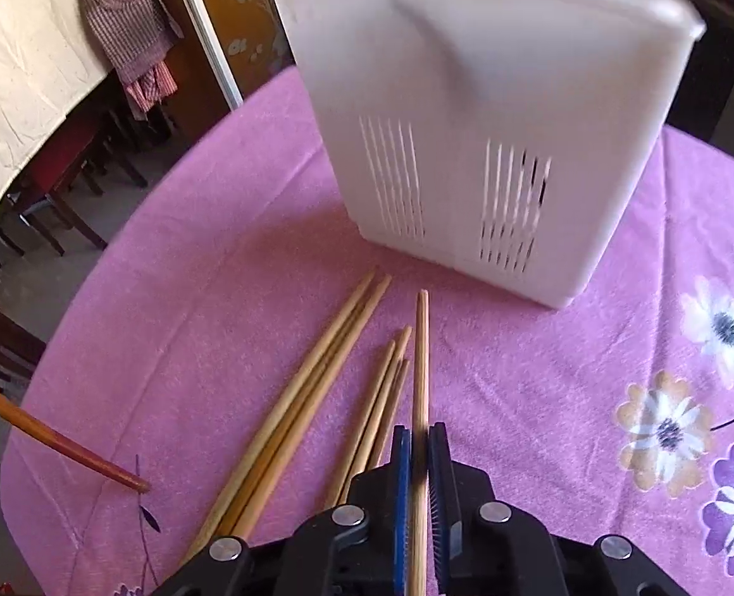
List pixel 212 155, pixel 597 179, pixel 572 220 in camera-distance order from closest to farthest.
pixel 597 179, pixel 572 220, pixel 212 155

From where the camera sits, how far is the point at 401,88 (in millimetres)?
122

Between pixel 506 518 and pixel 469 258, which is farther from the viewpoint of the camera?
pixel 469 258

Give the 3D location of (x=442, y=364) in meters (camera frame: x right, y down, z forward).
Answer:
(0.036, 0.032, 0.184)

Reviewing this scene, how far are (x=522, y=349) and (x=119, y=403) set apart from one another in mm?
247

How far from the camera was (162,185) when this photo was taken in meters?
0.329

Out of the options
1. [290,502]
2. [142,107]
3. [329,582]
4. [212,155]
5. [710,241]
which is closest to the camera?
[329,582]

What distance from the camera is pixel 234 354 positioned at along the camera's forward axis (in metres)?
0.212

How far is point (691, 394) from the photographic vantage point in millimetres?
146

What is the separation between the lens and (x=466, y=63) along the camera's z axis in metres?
0.101

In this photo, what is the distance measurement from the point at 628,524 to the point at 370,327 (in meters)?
0.163

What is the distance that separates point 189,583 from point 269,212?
24.5 cm

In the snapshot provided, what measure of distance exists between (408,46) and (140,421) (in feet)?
0.769

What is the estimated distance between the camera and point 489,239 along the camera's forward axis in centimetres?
16.9

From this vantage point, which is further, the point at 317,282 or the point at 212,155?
the point at 212,155

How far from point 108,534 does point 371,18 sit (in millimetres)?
287

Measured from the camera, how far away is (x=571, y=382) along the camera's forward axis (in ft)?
0.543

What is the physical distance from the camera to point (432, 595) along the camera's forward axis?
0.424ft

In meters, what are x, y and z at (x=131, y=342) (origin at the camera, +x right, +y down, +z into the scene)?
(-0.166, 0.025, 0.236)

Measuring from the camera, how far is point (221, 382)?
0.205 meters

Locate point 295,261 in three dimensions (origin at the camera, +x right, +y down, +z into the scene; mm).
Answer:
(-44, -23, 237)

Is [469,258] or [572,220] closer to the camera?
[572,220]

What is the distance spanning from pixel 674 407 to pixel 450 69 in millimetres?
184
